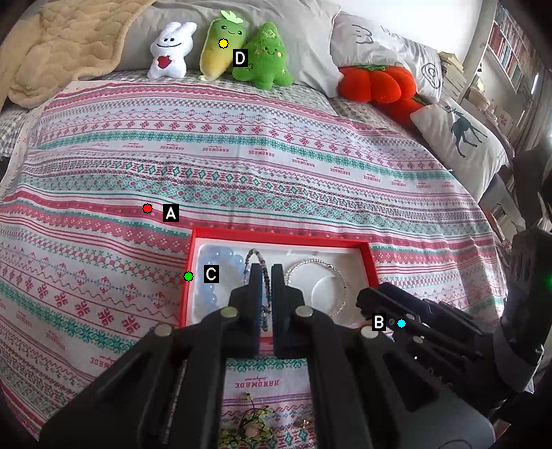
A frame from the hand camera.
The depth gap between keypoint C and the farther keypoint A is 6 centimeters.
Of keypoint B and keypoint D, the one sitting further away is keypoint D.
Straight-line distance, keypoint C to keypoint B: 15 centimeters.
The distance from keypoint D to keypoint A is 46 centimeters.
